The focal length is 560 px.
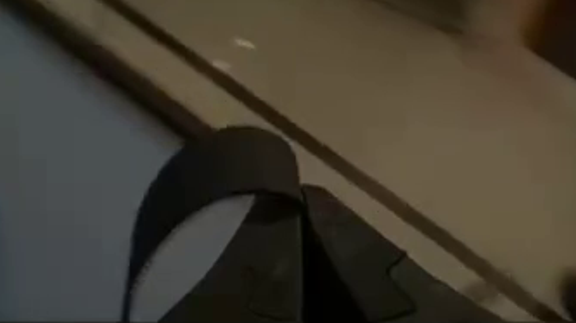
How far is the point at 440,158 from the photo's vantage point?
197.9 cm

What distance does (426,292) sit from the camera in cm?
6.8

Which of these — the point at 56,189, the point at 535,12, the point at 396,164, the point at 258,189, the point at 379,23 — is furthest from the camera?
the point at 535,12

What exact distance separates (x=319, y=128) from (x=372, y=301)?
176.2 centimetres

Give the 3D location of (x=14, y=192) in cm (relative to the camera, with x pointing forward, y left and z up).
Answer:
(34.9, 17.5, -2.0)

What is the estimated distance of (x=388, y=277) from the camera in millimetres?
71

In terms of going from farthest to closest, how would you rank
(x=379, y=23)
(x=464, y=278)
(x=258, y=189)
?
(x=379, y=23), (x=464, y=278), (x=258, y=189)

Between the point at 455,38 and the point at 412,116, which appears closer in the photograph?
the point at 412,116

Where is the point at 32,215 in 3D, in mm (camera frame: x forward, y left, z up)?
(345, 161, -34)

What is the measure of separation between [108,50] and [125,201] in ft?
0.439

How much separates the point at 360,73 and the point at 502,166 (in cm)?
60.6

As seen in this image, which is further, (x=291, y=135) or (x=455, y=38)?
(x=455, y=38)

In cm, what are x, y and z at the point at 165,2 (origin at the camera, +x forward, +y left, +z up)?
(191.0, 43.4, 55.8)

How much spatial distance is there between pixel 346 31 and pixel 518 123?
2.556 feet

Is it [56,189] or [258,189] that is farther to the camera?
[56,189]

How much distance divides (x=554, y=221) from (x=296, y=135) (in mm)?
954

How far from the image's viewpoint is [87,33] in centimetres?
44.1

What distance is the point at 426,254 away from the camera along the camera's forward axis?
5.485 ft

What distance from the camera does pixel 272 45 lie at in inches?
79.02

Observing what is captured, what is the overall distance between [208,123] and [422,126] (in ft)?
5.623

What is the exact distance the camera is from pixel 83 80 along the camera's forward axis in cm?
43.1

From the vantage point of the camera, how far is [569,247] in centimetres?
195.2

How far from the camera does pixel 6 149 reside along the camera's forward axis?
14.37 inches
